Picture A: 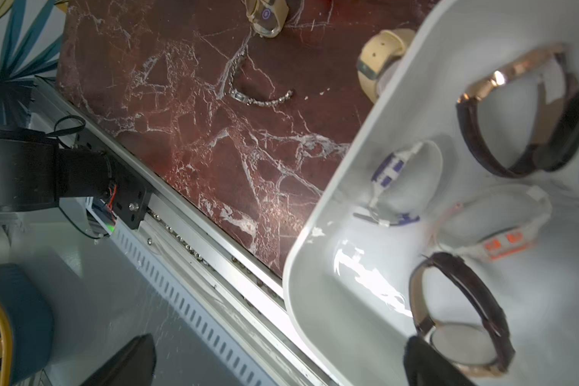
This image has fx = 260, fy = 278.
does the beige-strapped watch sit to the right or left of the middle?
right

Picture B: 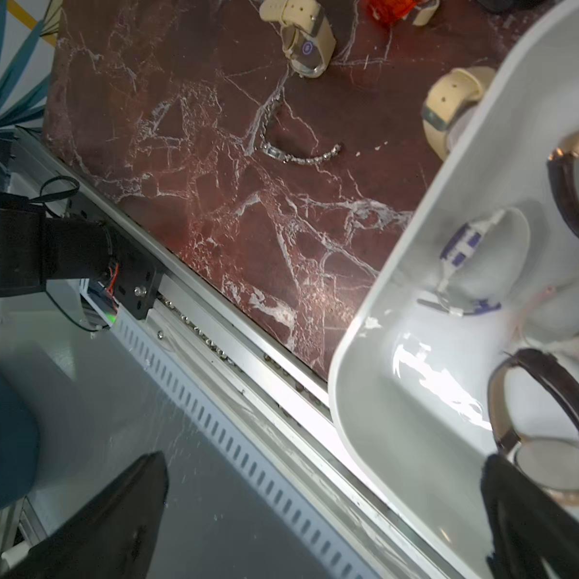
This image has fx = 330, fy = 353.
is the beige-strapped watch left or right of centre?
right

